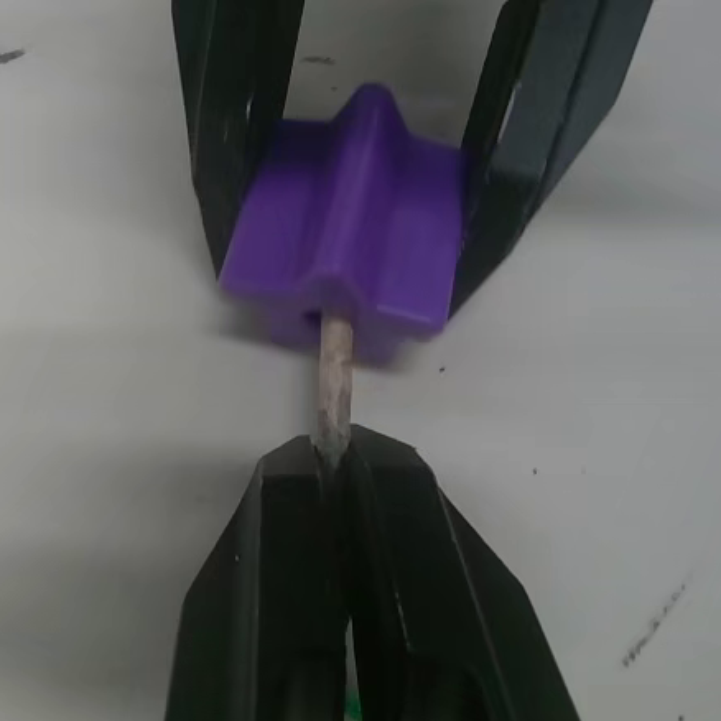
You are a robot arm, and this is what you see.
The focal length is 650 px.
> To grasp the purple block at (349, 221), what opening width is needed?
About 3.1 centimetres.
